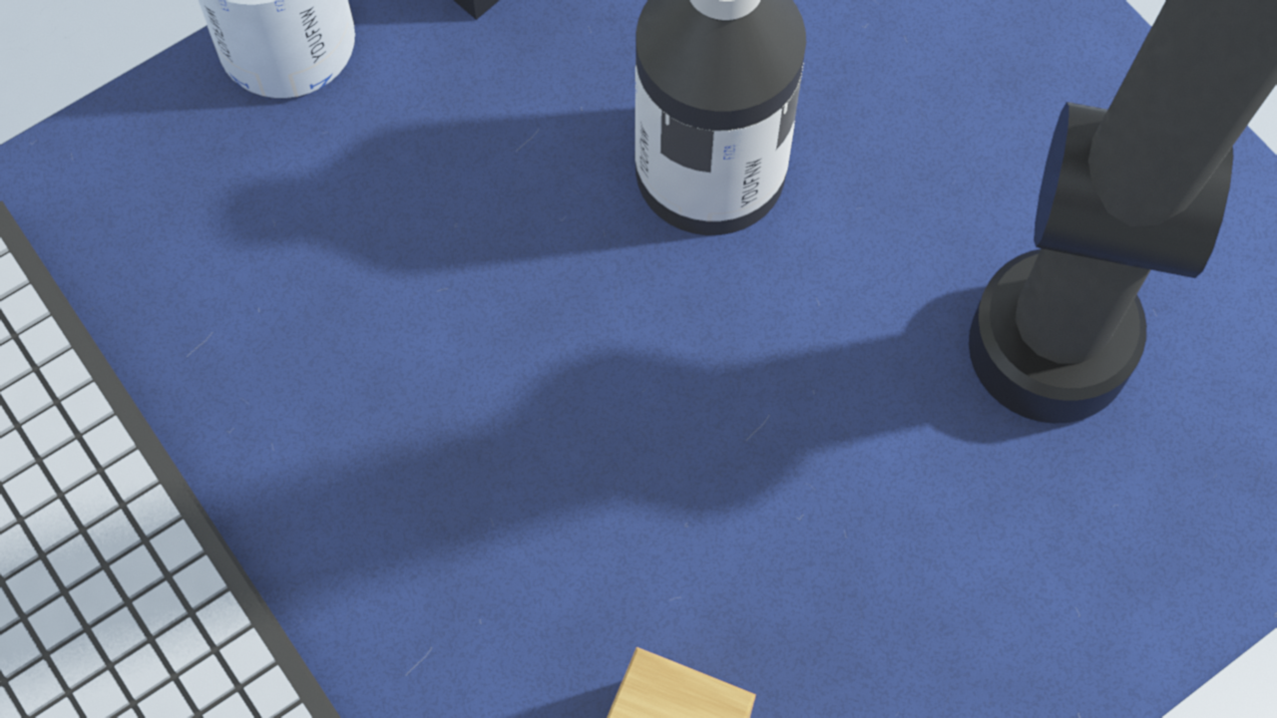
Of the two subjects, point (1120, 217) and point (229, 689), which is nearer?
point (1120, 217)

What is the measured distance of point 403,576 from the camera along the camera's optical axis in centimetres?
79.9

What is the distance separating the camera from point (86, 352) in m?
0.823

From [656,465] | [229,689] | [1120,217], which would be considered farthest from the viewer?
[656,465]

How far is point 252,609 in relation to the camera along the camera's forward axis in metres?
0.779

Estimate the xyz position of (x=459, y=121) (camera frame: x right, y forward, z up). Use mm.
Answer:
(-84, 885, 111)

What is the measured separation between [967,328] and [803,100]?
0.136 m

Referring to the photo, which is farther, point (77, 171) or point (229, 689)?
point (77, 171)

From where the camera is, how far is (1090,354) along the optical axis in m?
0.795

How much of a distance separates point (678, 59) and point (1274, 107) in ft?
4.439

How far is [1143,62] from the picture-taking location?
1.952 ft

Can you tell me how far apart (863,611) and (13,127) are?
1.391 m

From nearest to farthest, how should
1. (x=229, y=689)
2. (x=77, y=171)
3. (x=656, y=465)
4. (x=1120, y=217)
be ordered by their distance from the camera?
(x=1120, y=217) → (x=229, y=689) → (x=656, y=465) → (x=77, y=171)

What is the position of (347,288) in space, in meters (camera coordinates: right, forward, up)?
(-0.131, 0.851, 0.032)

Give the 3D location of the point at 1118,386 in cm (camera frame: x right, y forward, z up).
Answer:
(20.3, 80.2, -1.2)

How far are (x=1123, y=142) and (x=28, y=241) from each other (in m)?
0.484

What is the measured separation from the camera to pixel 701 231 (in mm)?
859

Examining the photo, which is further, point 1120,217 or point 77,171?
point 77,171

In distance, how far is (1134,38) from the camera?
90.4cm

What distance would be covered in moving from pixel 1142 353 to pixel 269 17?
15.83 inches

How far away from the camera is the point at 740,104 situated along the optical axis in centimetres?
75.9

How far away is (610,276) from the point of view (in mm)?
854

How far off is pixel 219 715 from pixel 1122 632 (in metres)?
0.372
